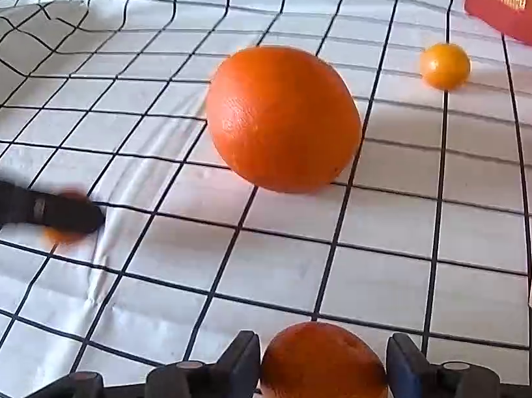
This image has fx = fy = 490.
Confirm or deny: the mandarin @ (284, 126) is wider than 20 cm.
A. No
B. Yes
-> A
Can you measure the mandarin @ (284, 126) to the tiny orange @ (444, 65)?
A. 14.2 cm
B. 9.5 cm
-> A
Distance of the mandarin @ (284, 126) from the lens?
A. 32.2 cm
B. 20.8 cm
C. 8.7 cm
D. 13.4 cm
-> B
